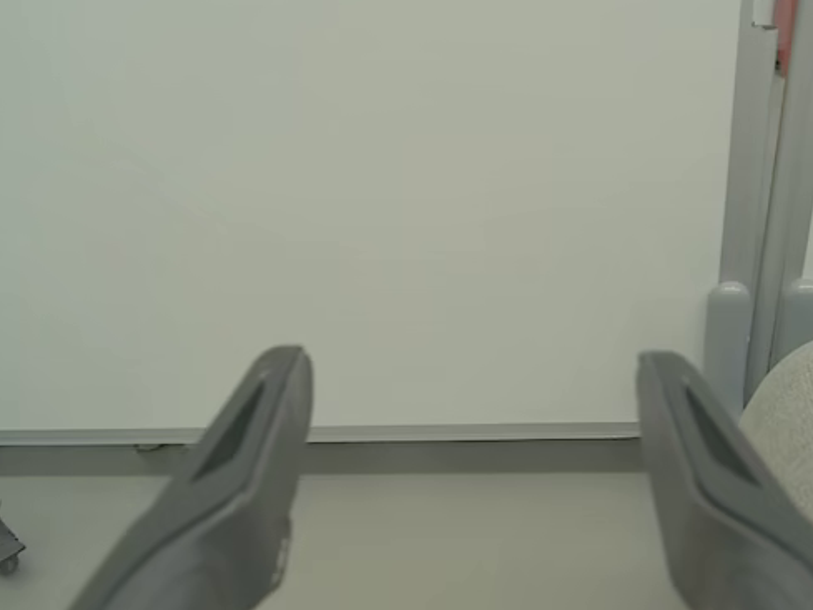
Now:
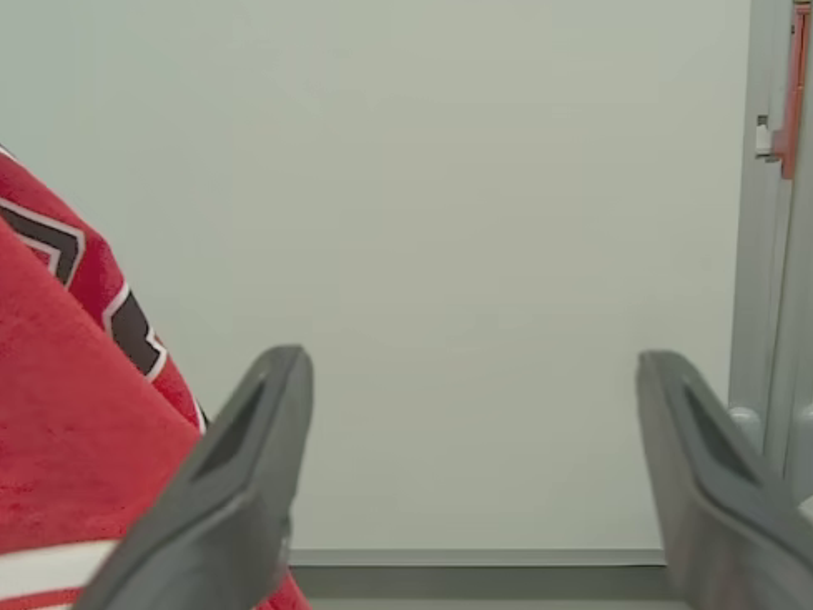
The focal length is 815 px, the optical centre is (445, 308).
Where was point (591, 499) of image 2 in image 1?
[584, 373]
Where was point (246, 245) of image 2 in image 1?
[242, 123]
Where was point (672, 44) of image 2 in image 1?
out of view
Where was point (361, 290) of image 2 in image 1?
[358, 168]
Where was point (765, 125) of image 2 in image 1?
out of view
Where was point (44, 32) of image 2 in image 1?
out of view
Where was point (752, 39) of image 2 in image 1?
out of view
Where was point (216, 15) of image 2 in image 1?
out of view
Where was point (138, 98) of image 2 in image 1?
out of view
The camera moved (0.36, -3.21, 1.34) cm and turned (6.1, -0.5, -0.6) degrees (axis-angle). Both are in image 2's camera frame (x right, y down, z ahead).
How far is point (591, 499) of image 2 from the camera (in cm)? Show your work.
Same point in image 1: (584, 373)
Lens distortion: small
With the camera's turn undone = (584, 373) rotated by (-6.1, 0.5, 0.6) degrees = (592, 463)
Shift in y = 463 − 499 = -36 px
Pixels from centre = 463 − 308 = 155 px
Depth = (focal length × move down − pixels from centre × move ahead) ÷ shift = (815 × (-3.21) − 155 × 1.34) ÷ (-36) = (-2616.15 − 207.7) ÷ (-36) = -2823.85 ÷ (-36) = 78.4 cm
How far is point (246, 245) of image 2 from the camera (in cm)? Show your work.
Same point in image 1: (242, 123)
Lens distortion: small
With the camera's turn undone = (242, 123) rotated by (-6.1, 0.5, 0.6) degrees = (255, 211)
Shift in y = 211 − 245 = -34 px
Pixels from centre = 211 − 308 = -97 px
Depth = (focal length × move down − pixels from centre × move ahead) ÷ shift = (815 × (-3.21) − (-97) × 1.34) ÷ (-34) = (-2616.15 − (-129.98)) ÷ (-34) = -2486.17 ÷ (-34) = 73.1 cm
